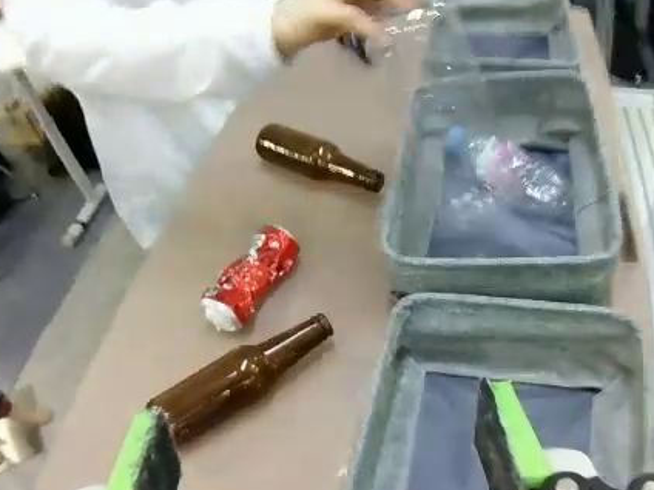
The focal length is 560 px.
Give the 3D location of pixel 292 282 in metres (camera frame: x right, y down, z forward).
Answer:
(-0.038, 0.042, 0.622)

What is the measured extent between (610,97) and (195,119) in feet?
2.128

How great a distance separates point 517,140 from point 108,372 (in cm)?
56.9

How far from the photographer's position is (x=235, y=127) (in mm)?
861

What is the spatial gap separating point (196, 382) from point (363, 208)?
0.974 feet

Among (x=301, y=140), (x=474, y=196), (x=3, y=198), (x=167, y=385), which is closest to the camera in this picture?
(x=167, y=385)

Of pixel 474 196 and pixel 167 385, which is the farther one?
pixel 474 196

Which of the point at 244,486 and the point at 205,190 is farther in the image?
the point at 205,190

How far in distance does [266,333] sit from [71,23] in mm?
408

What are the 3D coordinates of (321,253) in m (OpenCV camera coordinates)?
(-0.006, 0.010, 0.643)

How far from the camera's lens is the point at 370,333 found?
1.824 ft

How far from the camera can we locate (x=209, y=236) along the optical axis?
70.2cm

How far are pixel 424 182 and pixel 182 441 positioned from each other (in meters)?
0.396

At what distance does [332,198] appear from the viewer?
2.309ft

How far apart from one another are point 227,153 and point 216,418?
434 millimetres

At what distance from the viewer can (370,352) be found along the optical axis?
0.541 metres

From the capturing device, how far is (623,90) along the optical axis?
96.7 centimetres

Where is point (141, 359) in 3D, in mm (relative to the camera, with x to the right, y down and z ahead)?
(-205, 127, 588)

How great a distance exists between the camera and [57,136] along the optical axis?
2030mm

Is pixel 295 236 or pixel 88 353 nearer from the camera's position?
pixel 295 236

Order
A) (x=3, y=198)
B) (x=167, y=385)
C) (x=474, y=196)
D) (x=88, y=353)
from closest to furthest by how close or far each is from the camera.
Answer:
(x=167, y=385)
(x=474, y=196)
(x=88, y=353)
(x=3, y=198)

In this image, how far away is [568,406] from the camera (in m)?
0.455

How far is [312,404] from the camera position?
51.5cm
